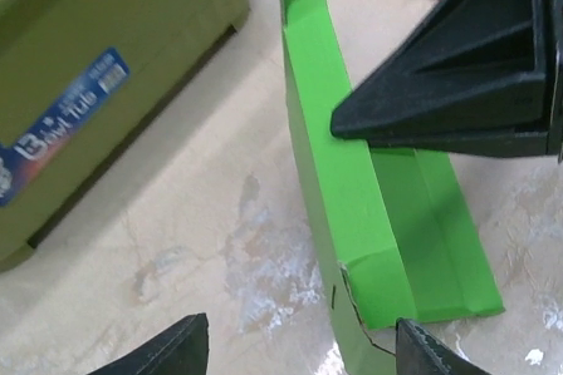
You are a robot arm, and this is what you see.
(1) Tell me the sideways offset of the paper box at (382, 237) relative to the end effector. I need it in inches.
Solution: right: 1.1
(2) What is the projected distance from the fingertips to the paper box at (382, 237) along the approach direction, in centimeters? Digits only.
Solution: 3.9
